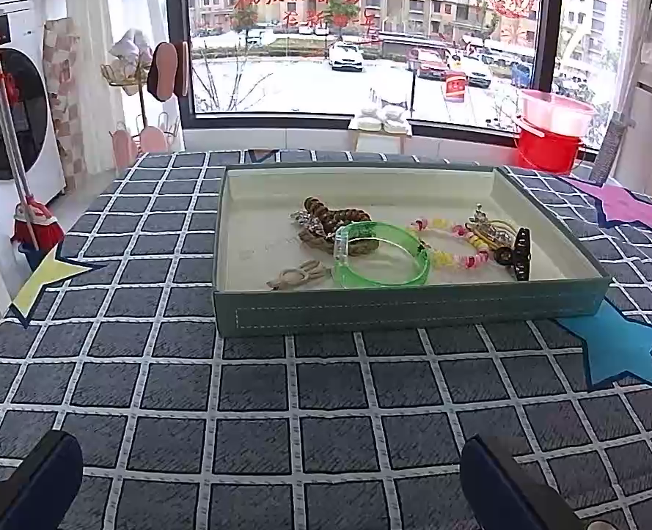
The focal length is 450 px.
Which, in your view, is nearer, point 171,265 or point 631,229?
point 171,265

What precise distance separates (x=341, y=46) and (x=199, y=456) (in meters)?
2.074

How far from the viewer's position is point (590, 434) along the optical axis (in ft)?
0.712

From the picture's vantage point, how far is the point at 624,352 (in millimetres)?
278

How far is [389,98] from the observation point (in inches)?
81.46

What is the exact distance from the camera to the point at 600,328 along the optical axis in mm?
299

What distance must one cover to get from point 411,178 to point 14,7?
5.345 ft

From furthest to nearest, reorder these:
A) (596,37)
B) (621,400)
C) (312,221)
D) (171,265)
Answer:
(596,37)
(312,221)
(171,265)
(621,400)

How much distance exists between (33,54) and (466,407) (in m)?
1.860

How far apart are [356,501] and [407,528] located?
0.027 m

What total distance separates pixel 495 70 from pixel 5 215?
220.4 centimetres

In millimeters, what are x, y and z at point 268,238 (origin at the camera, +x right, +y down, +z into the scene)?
(-46, -22, 367)

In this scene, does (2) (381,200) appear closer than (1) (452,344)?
No

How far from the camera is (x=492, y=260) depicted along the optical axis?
35.8 cm

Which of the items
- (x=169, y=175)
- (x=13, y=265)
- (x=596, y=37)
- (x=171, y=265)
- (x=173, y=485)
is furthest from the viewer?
(x=596, y=37)

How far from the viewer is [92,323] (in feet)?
0.891

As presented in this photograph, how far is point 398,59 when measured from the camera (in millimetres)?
1970

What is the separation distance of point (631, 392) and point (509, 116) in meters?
2.138

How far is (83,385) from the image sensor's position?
0.226 m

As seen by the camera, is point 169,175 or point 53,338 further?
point 169,175

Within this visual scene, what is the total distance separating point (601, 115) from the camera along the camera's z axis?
1987mm

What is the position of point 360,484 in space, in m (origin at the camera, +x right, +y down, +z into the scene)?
(0.018, 0.101, 0.191)

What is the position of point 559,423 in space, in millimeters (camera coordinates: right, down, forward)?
(138, 87, 225)
